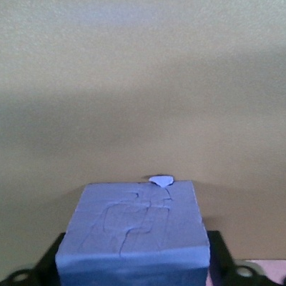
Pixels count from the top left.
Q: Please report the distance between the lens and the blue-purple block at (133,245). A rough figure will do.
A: 114 millimetres
